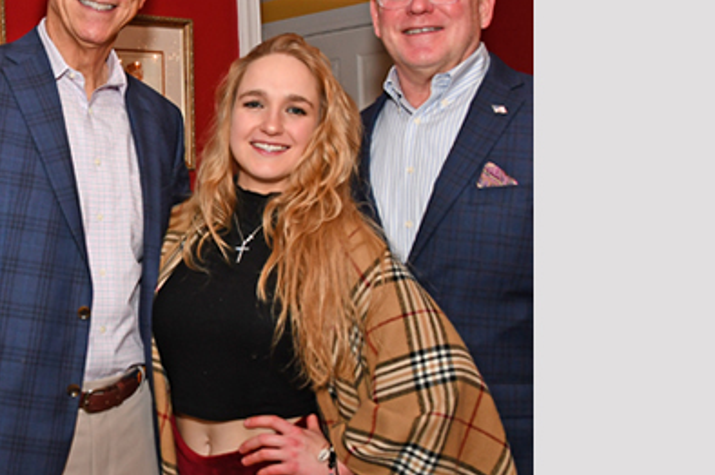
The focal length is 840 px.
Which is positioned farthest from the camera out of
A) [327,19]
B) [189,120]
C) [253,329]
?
[327,19]

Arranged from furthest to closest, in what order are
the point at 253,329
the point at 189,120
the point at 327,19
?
1. the point at 327,19
2. the point at 189,120
3. the point at 253,329

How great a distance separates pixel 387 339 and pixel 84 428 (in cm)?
68

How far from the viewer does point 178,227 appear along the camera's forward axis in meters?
1.92

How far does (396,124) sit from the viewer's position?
208 centimetres

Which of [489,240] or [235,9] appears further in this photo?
[235,9]

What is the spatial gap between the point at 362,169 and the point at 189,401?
0.70 metres

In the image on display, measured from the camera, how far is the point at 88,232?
68.5 inches

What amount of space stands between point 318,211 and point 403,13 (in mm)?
548

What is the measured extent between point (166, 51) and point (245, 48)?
0.28 metres

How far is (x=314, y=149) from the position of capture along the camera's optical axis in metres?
1.83

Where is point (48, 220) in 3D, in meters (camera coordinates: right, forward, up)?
(-0.63, 1.64, 0.04)

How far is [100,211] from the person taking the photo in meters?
1.76

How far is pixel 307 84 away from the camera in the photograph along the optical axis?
1.83 metres

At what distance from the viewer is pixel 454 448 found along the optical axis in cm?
172

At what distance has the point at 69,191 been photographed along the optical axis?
5.48ft

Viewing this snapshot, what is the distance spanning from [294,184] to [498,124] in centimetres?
47

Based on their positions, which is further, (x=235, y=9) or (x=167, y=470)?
(x=235, y=9)

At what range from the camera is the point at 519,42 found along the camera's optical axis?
3.37 metres

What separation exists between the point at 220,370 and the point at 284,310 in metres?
0.19

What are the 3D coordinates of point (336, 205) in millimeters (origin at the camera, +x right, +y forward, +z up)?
(-45, 1799, 68)

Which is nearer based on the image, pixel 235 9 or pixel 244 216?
pixel 244 216

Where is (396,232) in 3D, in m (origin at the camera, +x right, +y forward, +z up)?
(0.09, 1.98, 0.01)
